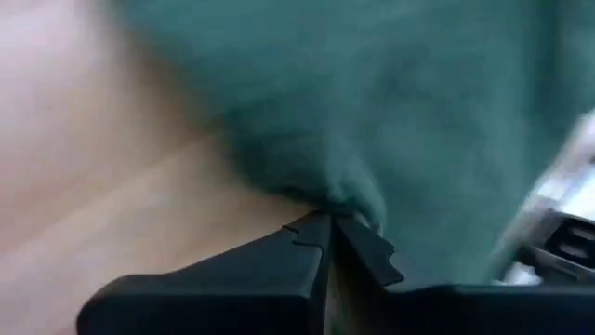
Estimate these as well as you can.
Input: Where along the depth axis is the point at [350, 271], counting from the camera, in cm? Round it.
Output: Approx. 8 cm.
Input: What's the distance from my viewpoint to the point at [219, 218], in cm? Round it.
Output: Approx. 11 cm.
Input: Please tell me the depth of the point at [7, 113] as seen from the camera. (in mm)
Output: Approx. 73 mm.
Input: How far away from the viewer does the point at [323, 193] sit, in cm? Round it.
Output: Approx. 12 cm.
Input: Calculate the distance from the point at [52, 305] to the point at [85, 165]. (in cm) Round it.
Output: Approx. 4 cm.
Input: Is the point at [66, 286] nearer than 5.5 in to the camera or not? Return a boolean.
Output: True
